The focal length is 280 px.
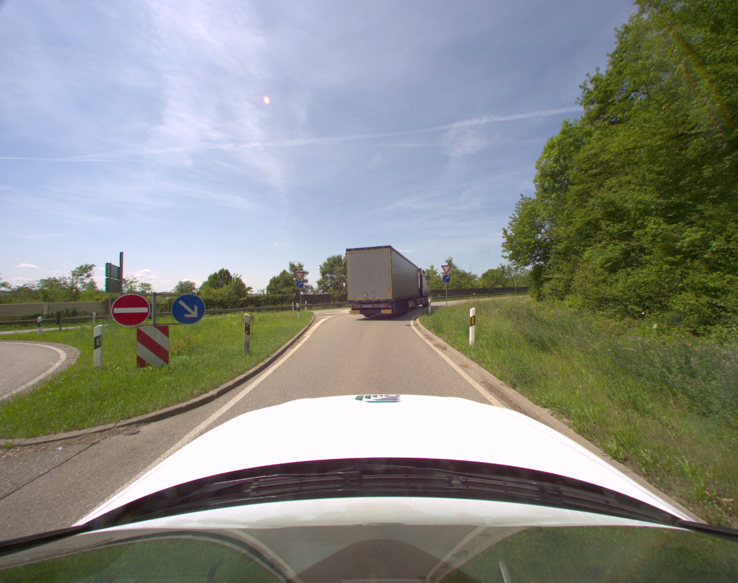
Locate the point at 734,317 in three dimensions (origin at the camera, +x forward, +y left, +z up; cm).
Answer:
(609, -795, -60)

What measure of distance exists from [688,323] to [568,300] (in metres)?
8.49

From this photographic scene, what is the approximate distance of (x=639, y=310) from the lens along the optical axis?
1018 centimetres

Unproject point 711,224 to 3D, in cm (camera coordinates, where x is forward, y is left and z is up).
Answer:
(697, -851, 162)

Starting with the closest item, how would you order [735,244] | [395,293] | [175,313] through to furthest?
[175,313], [735,244], [395,293]

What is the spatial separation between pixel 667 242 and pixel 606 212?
144 inches

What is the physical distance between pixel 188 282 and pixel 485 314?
57.3 metres

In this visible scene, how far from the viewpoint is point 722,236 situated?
7.10 meters

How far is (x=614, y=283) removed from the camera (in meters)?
11.2

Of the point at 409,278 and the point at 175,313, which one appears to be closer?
the point at 175,313

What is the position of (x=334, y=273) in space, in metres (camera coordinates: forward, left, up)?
(49.63, 7.22, 2.85)

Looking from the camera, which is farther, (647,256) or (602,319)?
(602,319)

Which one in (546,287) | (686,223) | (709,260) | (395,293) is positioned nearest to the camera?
(709,260)

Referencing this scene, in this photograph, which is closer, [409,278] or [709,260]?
[709,260]

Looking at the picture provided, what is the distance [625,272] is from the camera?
10.3 metres

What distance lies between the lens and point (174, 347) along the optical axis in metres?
5.64

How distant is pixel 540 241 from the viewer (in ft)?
68.6

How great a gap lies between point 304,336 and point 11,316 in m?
31.3

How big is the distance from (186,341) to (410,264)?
17643 mm

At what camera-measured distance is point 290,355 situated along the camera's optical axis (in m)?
6.88

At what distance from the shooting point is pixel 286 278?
46.3 meters

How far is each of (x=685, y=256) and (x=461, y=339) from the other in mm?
6974

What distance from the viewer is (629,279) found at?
9.41 m
